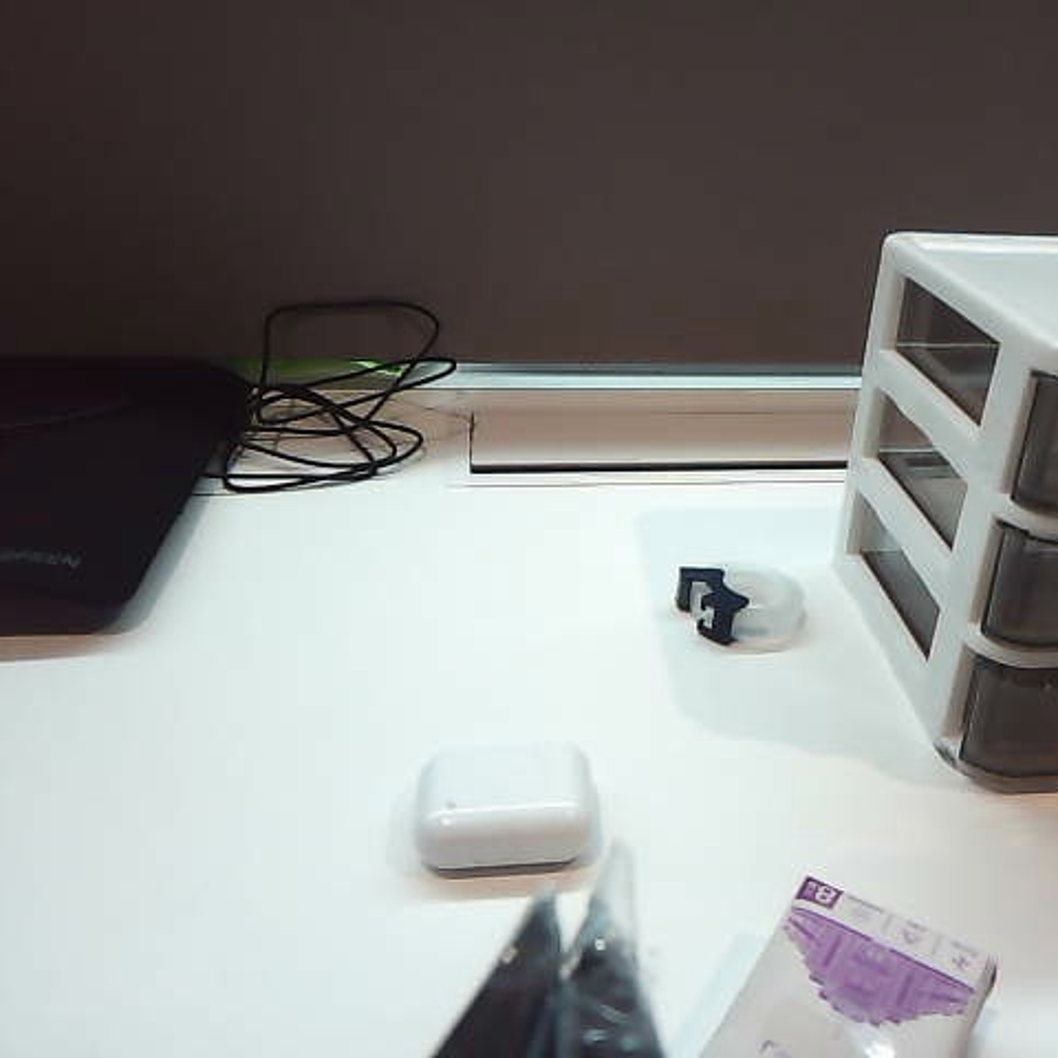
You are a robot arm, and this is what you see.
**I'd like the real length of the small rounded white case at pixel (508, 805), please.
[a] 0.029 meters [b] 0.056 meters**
[b] 0.056 meters

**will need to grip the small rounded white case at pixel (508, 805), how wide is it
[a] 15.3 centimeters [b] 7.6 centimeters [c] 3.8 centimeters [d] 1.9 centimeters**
[c] 3.8 centimeters

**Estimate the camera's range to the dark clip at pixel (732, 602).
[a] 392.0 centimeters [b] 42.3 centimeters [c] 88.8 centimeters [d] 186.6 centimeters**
[b] 42.3 centimeters

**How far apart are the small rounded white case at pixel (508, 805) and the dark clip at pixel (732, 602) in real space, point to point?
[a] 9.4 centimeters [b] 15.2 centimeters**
[b] 15.2 centimeters

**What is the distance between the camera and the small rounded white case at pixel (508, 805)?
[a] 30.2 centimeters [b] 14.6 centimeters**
[a] 30.2 centimeters

